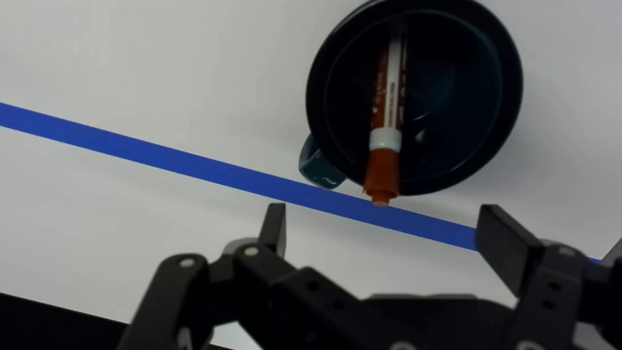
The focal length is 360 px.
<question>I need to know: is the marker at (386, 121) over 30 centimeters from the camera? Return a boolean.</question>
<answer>False</answer>
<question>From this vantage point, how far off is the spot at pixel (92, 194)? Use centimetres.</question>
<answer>34.1</answer>
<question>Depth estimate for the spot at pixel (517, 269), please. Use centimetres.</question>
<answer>12.9</answer>
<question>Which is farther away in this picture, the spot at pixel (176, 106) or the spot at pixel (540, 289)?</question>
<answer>spot at pixel (176, 106)</answer>
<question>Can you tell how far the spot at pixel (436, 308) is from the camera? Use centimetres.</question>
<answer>9.2</answer>
